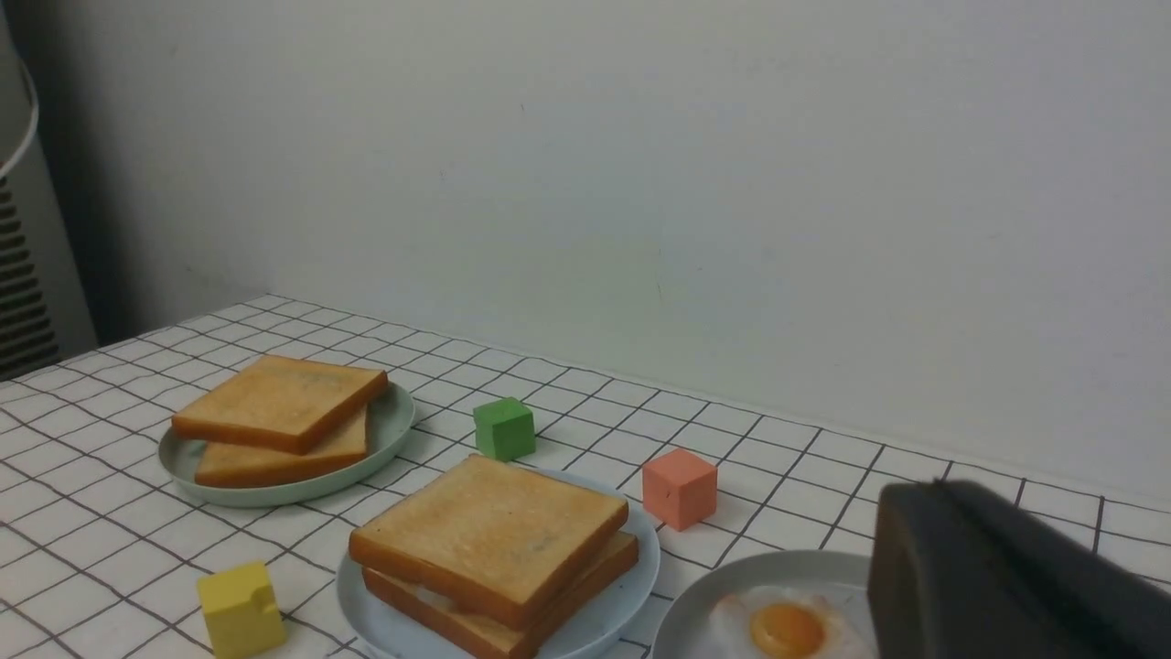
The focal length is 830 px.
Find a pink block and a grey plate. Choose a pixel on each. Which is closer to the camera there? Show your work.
Pink block: pixel (677, 474), depth ≈ 53.6 cm
Grey plate: pixel (827, 573), depth ≈ 47.9 cm
Depths: 47.9 < 53.6
Closer: grey plate
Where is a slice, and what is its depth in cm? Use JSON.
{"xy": [494, 536], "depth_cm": 46.2}
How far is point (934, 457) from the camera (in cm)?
60.9
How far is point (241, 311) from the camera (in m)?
0.938
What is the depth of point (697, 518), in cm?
54.3
